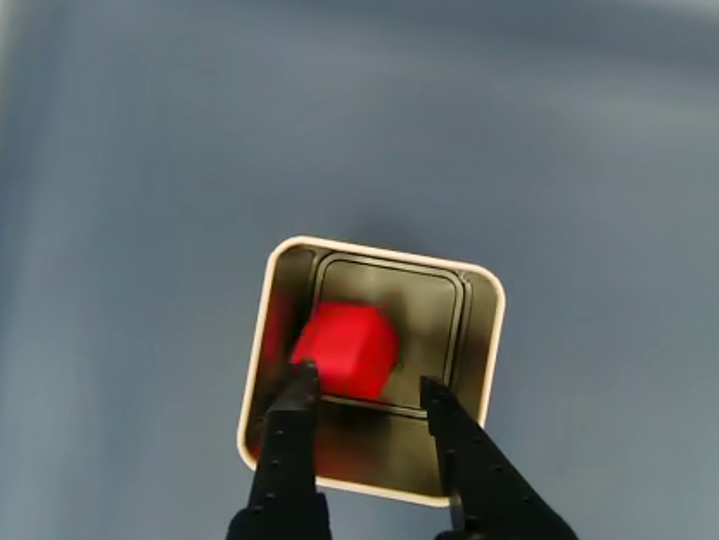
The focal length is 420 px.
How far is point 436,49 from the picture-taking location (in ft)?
0.675

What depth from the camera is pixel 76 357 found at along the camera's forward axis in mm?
221

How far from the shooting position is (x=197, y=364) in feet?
0.714

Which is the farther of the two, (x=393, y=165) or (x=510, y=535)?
(x=393, y=165)

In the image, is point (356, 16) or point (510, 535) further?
point (356, 16)

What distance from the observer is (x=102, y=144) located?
22.4 centimetres

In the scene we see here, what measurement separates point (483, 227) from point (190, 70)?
16.4cm

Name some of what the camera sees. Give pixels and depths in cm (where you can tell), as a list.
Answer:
- dark blue mat [680,212]: 19.6 cm
- container [476,341]

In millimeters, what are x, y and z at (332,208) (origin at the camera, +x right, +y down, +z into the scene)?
(-13, -30, 210)

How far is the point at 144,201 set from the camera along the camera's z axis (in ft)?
0.727

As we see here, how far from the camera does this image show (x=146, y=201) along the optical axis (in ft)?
0.727

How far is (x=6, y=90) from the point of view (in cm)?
21.9

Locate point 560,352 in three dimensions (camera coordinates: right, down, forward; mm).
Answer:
(98, 40, 199)

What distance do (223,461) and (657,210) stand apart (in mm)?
247

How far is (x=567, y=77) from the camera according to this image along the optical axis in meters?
0.201

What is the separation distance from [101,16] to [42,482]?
0.760 feet

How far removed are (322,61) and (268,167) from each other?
0.188 feet

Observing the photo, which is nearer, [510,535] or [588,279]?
[510,535]
